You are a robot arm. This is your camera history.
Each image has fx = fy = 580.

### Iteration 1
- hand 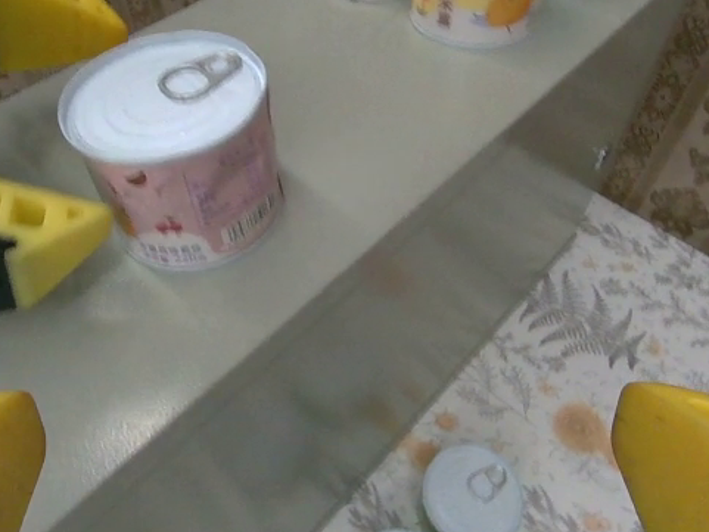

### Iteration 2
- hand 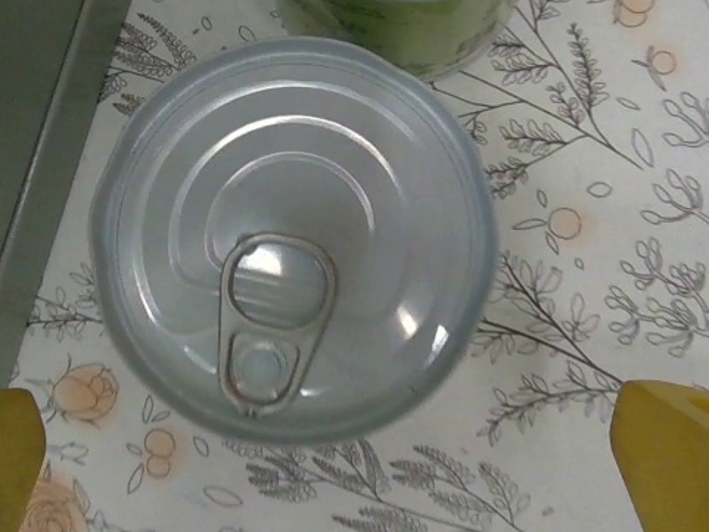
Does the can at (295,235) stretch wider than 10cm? No.
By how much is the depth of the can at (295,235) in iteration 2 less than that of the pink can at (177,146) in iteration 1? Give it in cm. 8.4cm.
